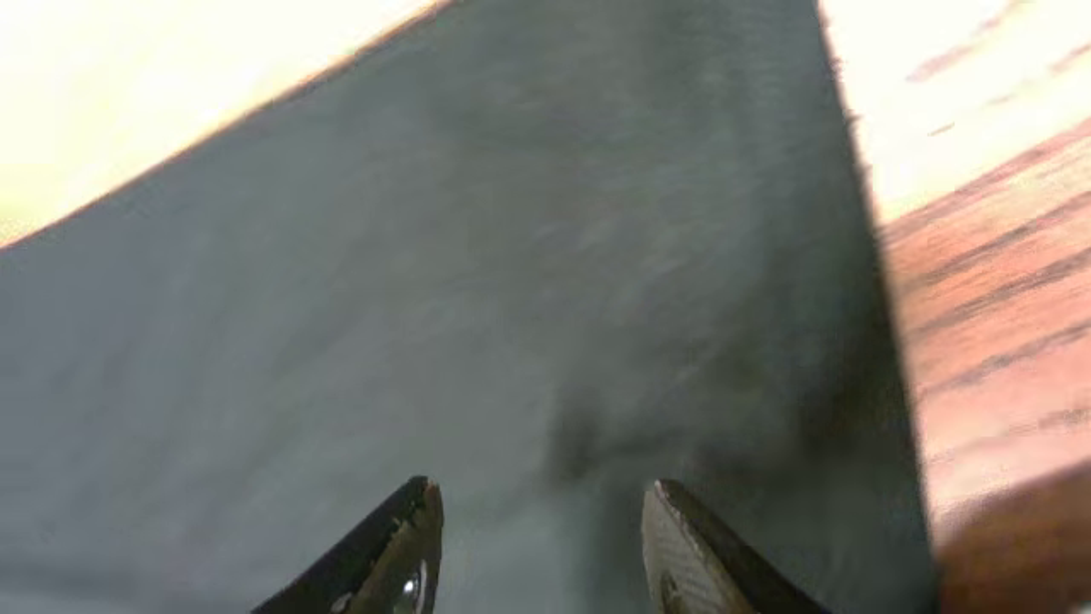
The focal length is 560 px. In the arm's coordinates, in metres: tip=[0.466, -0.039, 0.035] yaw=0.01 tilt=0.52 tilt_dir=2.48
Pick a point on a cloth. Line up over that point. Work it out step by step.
Cloth: pixel (427, 256)
Where the gripper would land: (612, 432)
Offset right in the image ≈ -0.054 m
Offset up in the image ≈ 0.042 m
Image right, in the arm's axes = (cos(yaw), sin(yaw)) = (cos(0.01), sin(0.01)) = (1.000, 0.010)
Image up, in the arm's axes = (-sin(yaw), cos(yaw)) = (-0.010, 1.000)
Move = offset right × image right + offset up × image up = -0.054 × (1.000, 0.010) + 0.042 × (-0.010, 1.000) = (-0.054, 0.041) m
Target = tip + move = (0.466, -0.039) + (-0.054, 0.041) = (0.412, 0.002) m
Distance to move = √((-0.054)² + 0.041²) = 0.068 m
Already lined up (within 0.02 m)? 0.068 ≥ 0.02, so no
